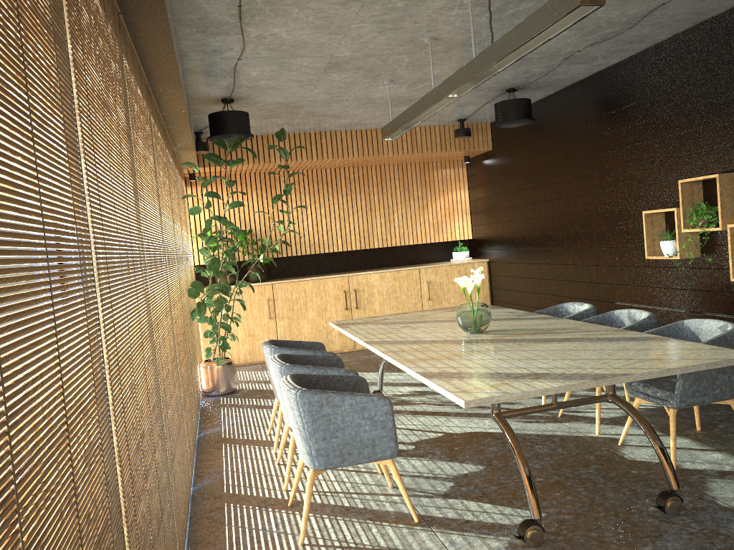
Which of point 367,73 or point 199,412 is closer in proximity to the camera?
point 367,73

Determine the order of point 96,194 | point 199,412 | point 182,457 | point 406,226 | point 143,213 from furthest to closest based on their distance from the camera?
point 406,226 > point 199,412 > point 182,457 > point 143,213 > point 96,194

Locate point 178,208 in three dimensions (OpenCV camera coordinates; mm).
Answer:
(-2172, -765, 7338)

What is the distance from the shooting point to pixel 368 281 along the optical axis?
34.3 feet

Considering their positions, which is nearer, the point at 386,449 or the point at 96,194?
the point at 96,194

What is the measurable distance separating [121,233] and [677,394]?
3776 millimetres

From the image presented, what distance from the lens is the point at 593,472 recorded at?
177 inches

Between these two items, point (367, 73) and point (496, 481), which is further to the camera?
point (367, 73)

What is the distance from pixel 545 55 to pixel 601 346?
11.6ft

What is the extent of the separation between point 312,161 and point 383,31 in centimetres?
460

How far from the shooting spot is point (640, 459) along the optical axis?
4660 millimetres

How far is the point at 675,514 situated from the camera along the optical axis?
3.73m

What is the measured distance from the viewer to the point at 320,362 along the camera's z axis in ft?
17.4

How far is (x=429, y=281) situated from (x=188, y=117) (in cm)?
574

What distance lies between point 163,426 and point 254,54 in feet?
11.5

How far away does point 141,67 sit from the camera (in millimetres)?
4226

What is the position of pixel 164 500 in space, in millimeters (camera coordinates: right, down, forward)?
(-974, 1088, 3058)

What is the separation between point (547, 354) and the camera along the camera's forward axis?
4.18m

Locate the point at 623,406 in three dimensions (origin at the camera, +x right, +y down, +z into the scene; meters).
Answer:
(1.65, 0.85, 4.09)

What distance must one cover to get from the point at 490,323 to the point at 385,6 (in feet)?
9.31

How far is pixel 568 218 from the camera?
832 cm

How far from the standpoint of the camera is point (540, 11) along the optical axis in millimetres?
3632

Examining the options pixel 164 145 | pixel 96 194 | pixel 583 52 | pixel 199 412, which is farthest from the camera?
pixel 199 412
